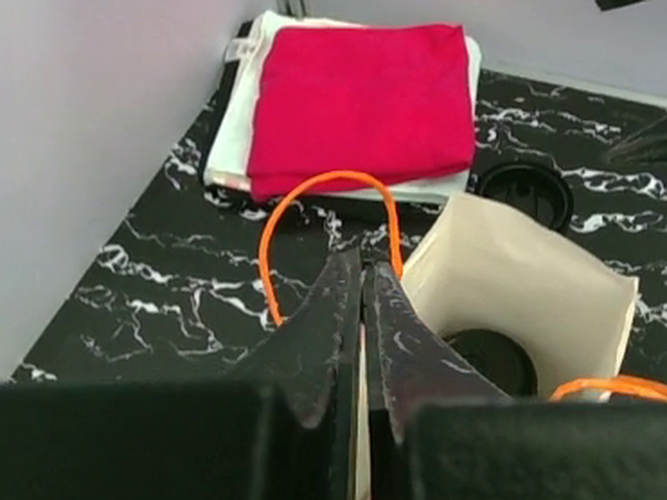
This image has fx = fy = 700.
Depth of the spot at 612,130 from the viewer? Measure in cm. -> about 74.2 centimeters
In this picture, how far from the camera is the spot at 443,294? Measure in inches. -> about 18.7 inches
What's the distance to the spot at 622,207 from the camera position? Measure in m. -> about 0.689 meters
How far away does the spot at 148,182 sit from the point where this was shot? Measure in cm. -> about 79.6 centimeters
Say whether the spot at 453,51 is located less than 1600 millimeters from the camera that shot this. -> yep
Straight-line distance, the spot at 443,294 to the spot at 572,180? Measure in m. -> about 0.313 meters
